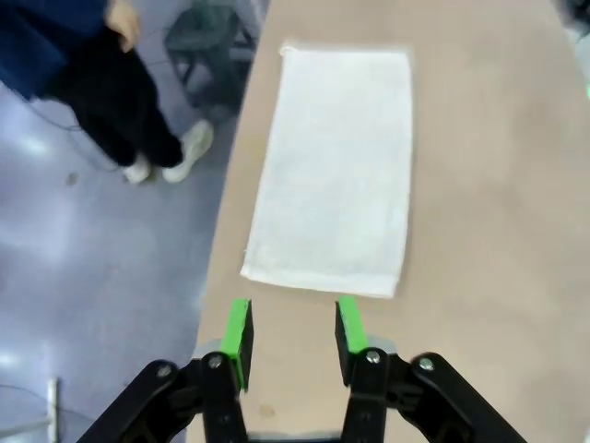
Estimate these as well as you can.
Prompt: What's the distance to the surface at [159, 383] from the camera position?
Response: about 92 mm

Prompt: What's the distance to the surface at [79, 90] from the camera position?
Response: about 675 mm

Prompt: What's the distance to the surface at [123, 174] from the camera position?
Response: about 1507 mm

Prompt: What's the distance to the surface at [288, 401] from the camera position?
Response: about 369 mm

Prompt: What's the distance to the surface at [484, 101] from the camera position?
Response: about 416 mm

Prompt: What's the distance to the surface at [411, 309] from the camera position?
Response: about 375 mm

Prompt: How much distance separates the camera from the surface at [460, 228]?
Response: about 387 mm

